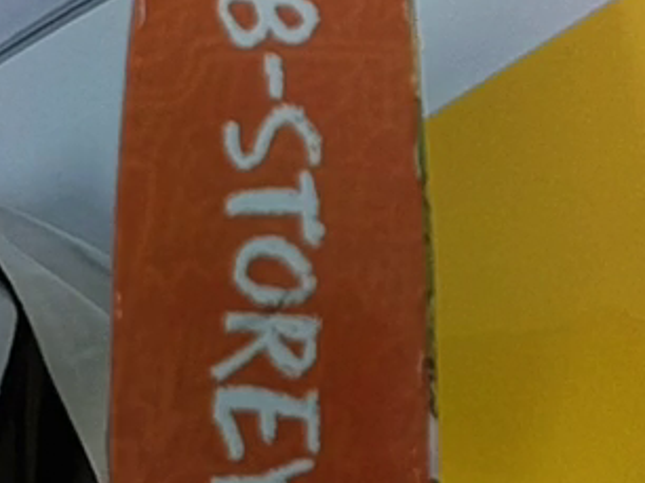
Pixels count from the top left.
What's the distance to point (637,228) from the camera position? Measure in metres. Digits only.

0.277

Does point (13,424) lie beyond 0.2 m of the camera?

Yes

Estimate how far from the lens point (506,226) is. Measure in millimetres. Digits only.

309

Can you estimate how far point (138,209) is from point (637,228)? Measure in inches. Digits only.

10.5

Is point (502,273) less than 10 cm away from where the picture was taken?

No

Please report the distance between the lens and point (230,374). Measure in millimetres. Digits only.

48

